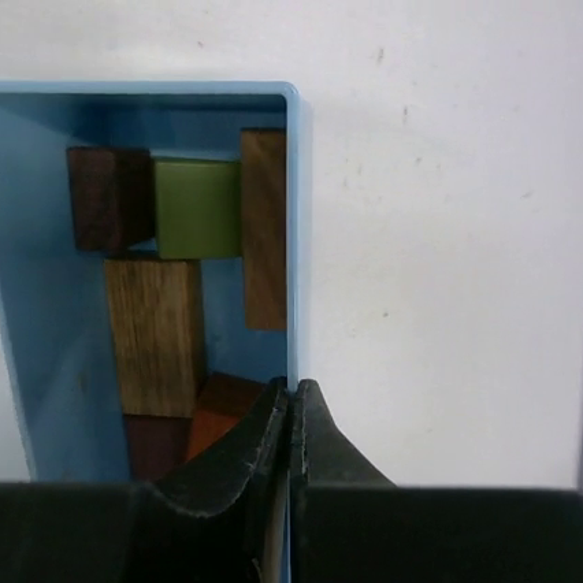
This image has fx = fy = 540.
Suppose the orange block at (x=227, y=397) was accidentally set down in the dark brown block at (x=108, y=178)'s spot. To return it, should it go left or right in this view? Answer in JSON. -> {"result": "right"}
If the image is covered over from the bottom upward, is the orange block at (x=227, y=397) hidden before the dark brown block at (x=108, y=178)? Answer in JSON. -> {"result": "yes"}
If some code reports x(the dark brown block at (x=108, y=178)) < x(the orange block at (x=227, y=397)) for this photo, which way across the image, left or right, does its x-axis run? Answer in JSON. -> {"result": "right"}
